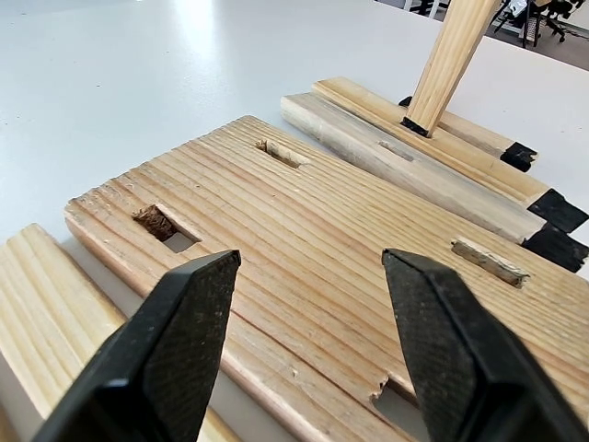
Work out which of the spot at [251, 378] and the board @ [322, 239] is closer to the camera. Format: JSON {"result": "spot at [251, 378]"}
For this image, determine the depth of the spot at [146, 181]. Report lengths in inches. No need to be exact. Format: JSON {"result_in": 7}
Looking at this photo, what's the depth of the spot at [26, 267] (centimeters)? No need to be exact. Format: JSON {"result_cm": 13}
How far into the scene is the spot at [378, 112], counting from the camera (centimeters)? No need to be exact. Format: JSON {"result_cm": 26}
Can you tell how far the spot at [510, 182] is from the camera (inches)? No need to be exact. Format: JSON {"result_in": 9}
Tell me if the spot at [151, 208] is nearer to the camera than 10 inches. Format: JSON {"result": true}
